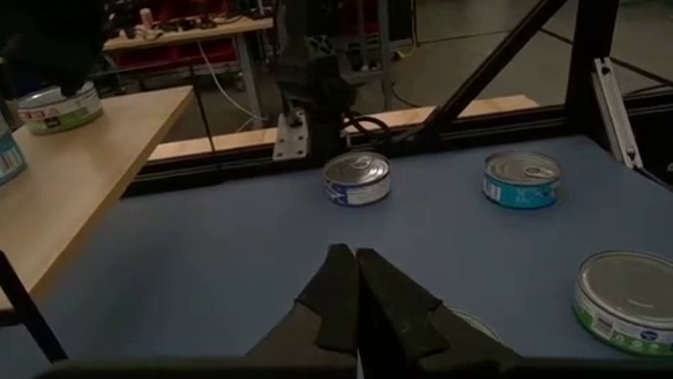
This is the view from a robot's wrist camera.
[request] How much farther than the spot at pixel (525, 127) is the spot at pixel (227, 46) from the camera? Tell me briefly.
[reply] Roughly 108.2 inches.
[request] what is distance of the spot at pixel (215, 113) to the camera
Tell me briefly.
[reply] Estimated at 128.3 inches.
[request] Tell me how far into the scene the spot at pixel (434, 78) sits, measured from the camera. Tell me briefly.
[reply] 133.4 inches, roughly.
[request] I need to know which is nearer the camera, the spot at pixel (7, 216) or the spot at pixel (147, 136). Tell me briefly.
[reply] Should be the spot at pixel (7, 216).
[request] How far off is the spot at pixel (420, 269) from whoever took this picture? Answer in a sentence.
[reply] I'd estimate 16.8 inches.
